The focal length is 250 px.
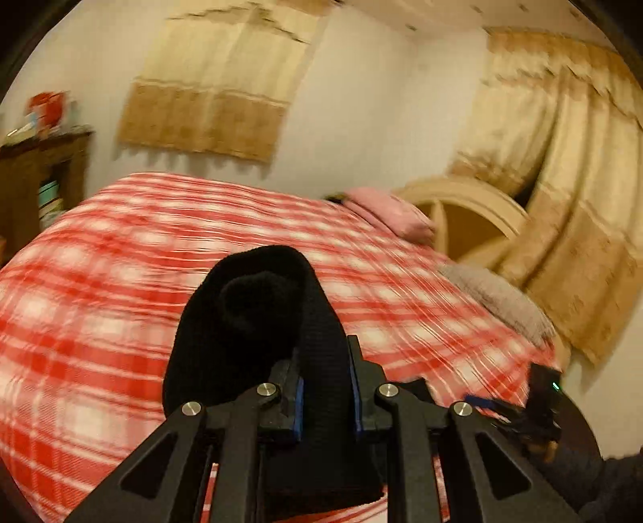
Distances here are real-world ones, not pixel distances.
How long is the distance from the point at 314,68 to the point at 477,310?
7.406ft

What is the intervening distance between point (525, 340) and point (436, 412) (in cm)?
89.0

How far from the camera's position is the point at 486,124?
3.567ft

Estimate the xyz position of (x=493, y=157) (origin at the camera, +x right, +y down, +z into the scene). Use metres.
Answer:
(1.014, -0.718, 1.085)

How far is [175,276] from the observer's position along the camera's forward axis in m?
0.41

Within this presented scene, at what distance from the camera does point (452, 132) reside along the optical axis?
54.13 inches

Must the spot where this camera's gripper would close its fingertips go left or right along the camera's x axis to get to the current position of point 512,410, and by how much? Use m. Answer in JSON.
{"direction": "right", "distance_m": 0.277}

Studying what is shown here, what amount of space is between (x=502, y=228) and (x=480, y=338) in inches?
32.54

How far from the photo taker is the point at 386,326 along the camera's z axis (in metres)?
0.52

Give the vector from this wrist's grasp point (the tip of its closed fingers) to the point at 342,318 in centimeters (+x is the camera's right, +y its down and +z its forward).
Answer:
(3.8, 4.8, 36.3)

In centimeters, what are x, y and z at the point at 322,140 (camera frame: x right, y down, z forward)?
(-1.6, -127.9, 206.0)

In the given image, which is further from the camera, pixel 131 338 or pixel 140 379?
pixel 131 338

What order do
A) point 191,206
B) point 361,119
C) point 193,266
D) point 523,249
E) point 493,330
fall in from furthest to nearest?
1. point 361,119
2. point 523,249
3. point 191,206
4. point 493,330
5. point 193,266

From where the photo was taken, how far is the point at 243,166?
1942mm

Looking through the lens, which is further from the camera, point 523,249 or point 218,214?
point 523,249

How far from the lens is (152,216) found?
0.58 metres

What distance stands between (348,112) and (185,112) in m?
1.48

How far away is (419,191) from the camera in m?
1.63

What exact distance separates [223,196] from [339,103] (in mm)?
1696

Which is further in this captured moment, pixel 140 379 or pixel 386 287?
pixel 386 287

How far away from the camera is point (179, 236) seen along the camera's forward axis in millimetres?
546

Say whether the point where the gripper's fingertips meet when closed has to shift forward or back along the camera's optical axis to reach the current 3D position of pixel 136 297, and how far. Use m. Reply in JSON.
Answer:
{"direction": "forward", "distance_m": 0.191}

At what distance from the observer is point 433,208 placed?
4.970ft

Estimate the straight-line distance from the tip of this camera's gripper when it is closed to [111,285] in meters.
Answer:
0.41

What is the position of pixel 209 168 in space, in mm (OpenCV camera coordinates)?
(-988, -944, 1834)

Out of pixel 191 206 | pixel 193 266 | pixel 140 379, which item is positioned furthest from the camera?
pixel 191 206

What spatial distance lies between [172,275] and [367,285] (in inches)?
19.07
